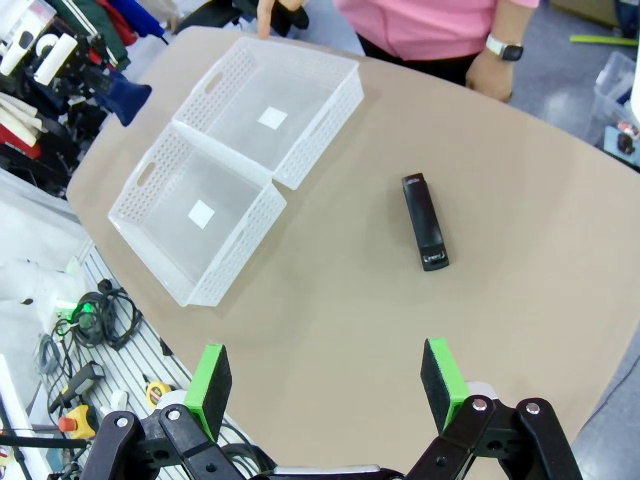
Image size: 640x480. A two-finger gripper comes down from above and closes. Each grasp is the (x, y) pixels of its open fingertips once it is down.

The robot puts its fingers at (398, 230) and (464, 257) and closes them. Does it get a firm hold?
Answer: Yes

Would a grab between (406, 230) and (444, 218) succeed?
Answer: Yes

